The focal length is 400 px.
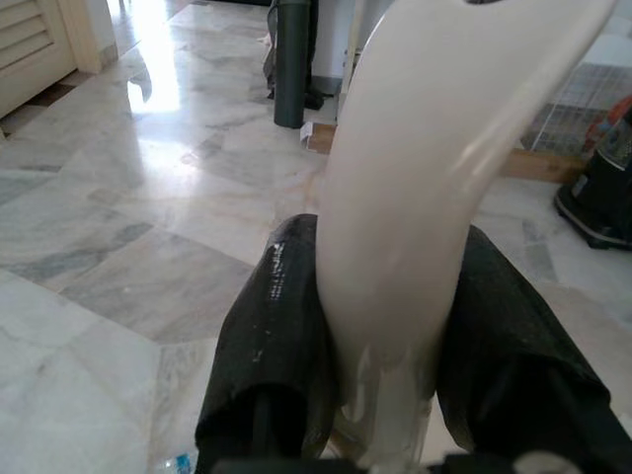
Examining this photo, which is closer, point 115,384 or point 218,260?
point 115,384

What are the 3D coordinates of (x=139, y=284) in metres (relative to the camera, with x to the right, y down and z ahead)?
(-0.428, 0.130, 0.963)

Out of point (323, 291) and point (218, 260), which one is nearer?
point (323, 291)

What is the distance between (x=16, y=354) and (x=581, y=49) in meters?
1.038

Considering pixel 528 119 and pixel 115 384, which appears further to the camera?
pixel 115 384

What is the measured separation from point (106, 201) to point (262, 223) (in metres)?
0.468

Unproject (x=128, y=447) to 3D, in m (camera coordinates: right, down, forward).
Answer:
(-0.333, 0.384, 0.703)

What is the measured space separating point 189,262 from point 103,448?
17.72 inches

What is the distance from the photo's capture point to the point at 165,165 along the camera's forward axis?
134.1 centimetres

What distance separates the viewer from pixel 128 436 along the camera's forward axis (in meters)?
0.716

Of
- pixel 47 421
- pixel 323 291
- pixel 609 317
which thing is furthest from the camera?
pixel 609 317

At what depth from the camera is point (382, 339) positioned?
2.41 inches

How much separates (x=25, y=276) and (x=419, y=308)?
3.770ft

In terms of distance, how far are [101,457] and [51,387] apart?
0.188 metres

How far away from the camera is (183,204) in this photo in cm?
119.8

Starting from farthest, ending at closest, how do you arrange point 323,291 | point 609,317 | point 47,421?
1. point 609,317
2. point 47,421
3. point 323,291

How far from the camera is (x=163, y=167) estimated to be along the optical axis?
1331mm

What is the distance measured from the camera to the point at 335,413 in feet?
0.223

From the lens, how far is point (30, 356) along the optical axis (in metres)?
0.816

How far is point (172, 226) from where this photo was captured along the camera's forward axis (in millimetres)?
1124

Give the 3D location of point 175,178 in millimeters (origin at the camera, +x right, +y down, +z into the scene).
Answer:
(-458, -171, 1290)

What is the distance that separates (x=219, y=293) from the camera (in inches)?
37.90

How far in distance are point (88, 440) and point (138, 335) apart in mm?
217
